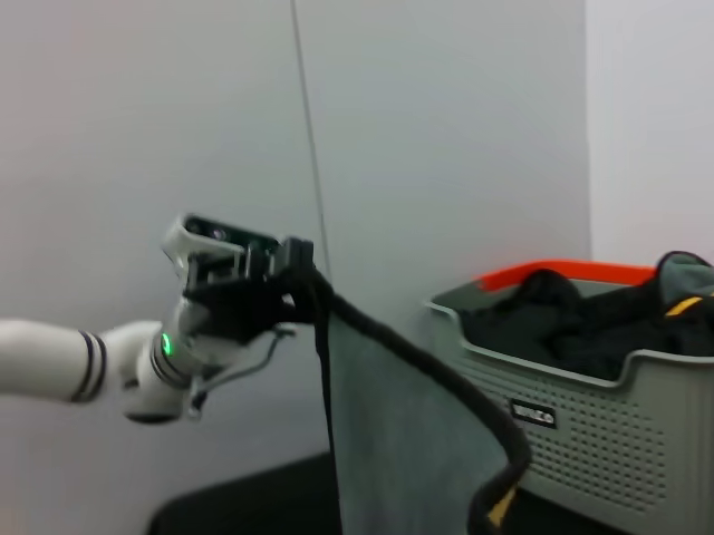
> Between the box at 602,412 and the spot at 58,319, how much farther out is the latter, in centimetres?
Approximately 11.4 cm.
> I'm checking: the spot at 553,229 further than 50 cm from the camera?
Yes.
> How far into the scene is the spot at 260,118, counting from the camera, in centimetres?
Approximately 77.7 cm.
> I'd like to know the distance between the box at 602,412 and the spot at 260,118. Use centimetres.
Approximately 48.0 cm.
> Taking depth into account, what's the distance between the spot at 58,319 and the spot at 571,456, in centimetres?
Approximately 54.8 cm.
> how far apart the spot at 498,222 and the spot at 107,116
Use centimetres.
Approximately 50.7 cm.
